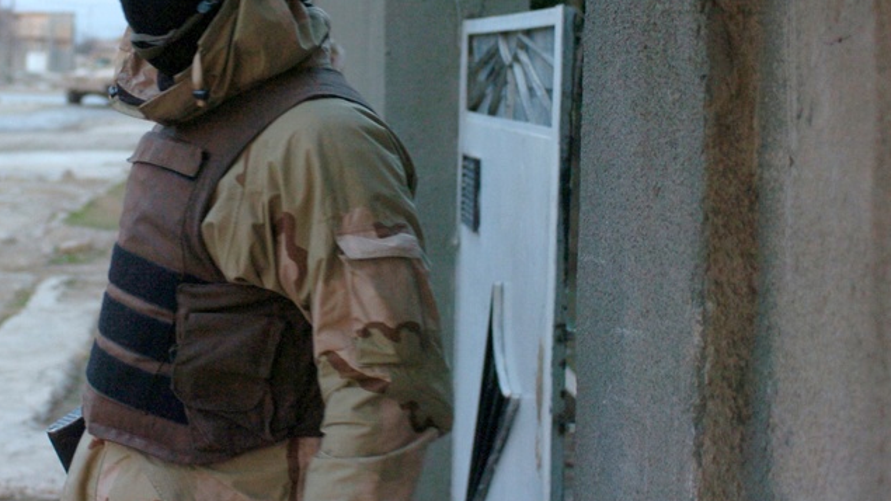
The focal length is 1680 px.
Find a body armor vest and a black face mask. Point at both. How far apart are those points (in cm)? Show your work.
Body armor vest: pixel (188, 309), depth ~ 224.0 cm
Black face mask: pixel (171, 9), depth ~ 235.4 cm
Offset in the image plane ~ 40.4 cm
Depth offset = 235.4 - 224.0 = 11.4 cm
Straight-line distance = sqrt(offset in the image plane**2 + depth offset**2) = sqrt(40.4**2 + 11.4**2) = 42.0 cm
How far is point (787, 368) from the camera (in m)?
1.874
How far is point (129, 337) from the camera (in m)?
2.290
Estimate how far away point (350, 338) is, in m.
2.095
